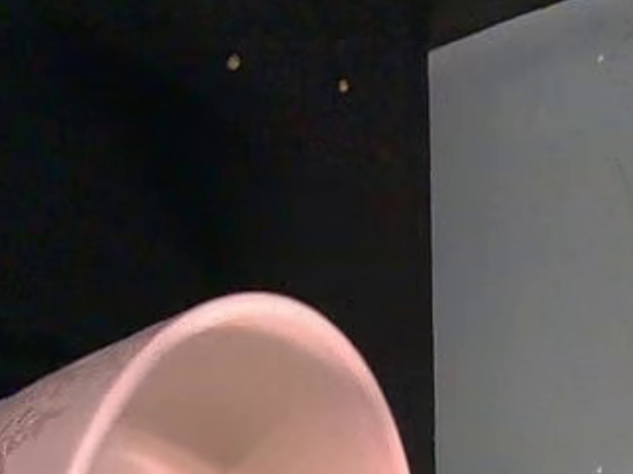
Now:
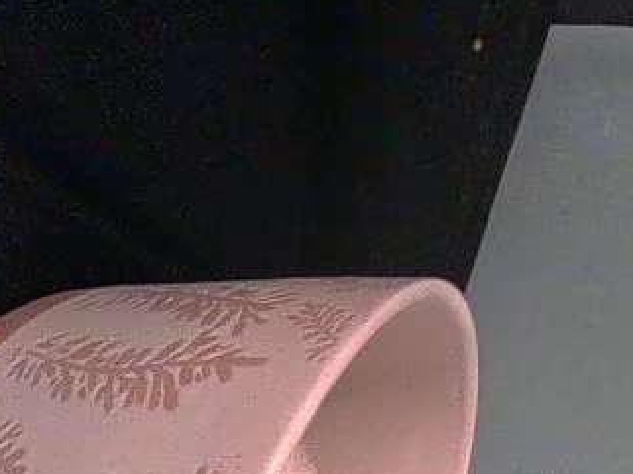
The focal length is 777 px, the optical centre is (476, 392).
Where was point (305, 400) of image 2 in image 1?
[88, 426]
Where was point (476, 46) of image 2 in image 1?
[343, 87]
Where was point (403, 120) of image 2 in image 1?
[286, 177]
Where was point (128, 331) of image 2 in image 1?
out of view
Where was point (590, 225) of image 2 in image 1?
[559, 209]
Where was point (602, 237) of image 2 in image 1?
[573, 216]
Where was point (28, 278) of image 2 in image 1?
out of view
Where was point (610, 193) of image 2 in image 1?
[567, 173]
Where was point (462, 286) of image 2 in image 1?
[425, 307]
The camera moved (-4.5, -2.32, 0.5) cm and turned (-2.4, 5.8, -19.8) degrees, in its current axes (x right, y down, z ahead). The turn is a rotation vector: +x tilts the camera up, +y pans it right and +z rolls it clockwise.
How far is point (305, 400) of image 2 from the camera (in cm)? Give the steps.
Match in image 1: (88, 426)
Lens distortion: small
With the camera's turn undone = (88, 426) rotated by (2.4, -5.8, 19.8) degrees = (3, 239)
Parallax in x = 3 − 305 = -302 px
Pixels from centre = 3 − 476 = -473 px
Depth = (focal length × move right − pixels from centre × move ahead) ÷ parallax = (777 × (-4.5) − (-473) × 0.5) ÷ (-302) = (-3496.5 − (-236.5)) ÷ (-302) = -3260 ÷ (-302) = 10.8 cm
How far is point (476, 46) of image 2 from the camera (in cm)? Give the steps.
Match in image 1: (343, 87)
Lens distortion: small
With the camera's turn undone = (343, 87) rotated by (2.4, -5.8, 19.8) degrees = (381, 2)
Parallax in x = 381 − 476 = -95 px
Pixels from centre = 381 − 476 = -95 px
Depth = (focal length × move right − pixels from centre × move ahead) ÷ parallax = (777 × (-4.5) − (-95) × 0.5) ÷ (-95) = (-3496.5 − (-47.5)) ÷ (-95) = -3449 ÷ (-95) = 36.3 cm
